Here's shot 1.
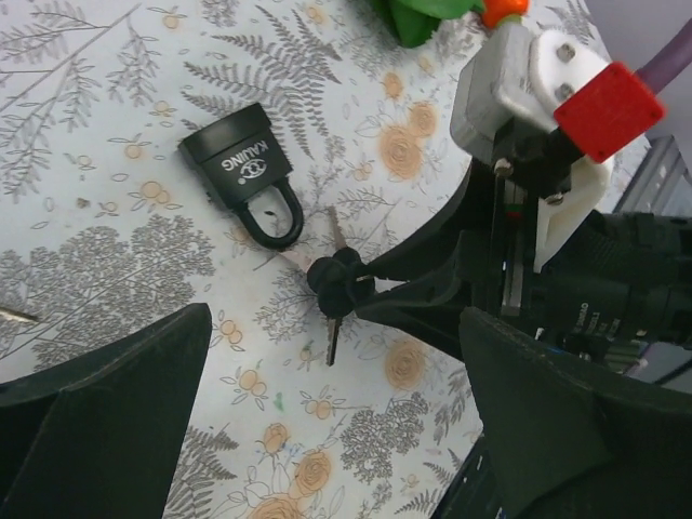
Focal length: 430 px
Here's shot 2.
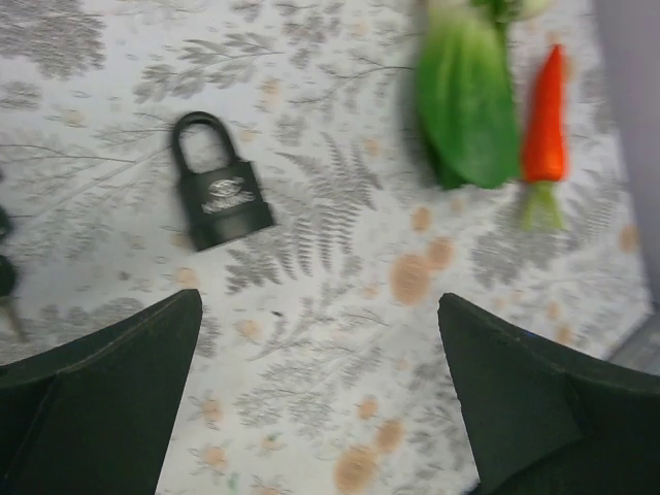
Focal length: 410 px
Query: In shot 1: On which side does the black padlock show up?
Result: left
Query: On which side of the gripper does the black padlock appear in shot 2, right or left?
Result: left
